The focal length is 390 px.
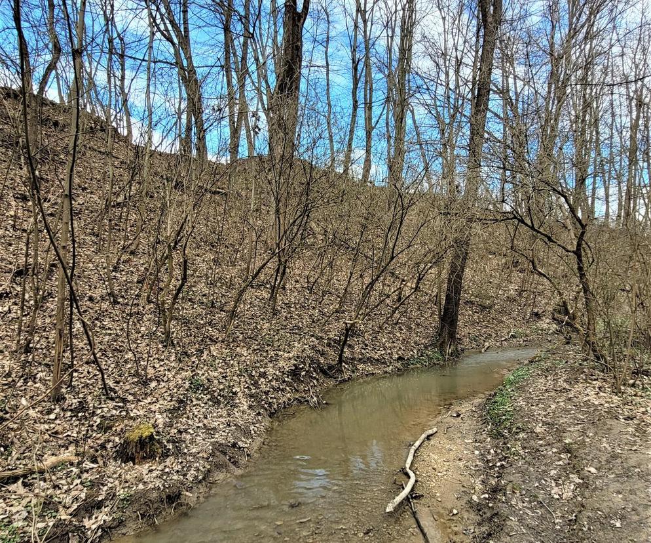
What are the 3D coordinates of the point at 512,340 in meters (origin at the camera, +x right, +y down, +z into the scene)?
(6.66, 2.46, 13.77)

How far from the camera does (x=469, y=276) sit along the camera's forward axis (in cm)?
1738

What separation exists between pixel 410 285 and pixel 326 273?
356cm

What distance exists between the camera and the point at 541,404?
628cm

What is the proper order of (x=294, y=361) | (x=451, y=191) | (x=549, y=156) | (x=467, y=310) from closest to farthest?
1. (x=549, y=156)
2. (x=294, y=361)
3. (x=451, y=191)
4. (x=467, y=310)

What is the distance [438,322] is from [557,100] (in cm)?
751

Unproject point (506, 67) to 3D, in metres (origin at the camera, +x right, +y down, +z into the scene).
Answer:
(4.21, -4.73, 8.99)

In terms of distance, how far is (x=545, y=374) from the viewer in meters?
7.64

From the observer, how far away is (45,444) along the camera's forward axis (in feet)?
15.1

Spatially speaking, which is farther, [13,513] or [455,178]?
[455,178]

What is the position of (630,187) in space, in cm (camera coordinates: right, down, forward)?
(544, -149, 690)

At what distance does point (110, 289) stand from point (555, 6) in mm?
11297

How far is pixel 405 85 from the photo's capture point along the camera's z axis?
1744 cm

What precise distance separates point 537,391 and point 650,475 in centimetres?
282

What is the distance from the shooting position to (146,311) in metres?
7.95

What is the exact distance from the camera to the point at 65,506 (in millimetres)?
4039

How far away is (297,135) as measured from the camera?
340 inches

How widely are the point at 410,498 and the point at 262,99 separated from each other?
846 cm

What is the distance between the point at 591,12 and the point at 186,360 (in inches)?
414

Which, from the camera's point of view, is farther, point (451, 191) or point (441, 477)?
point (451, 191)

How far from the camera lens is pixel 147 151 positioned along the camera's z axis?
902cm

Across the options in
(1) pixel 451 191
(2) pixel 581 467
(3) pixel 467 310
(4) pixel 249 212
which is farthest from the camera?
(3) pixel 467 310

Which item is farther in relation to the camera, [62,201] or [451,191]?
[451,191]
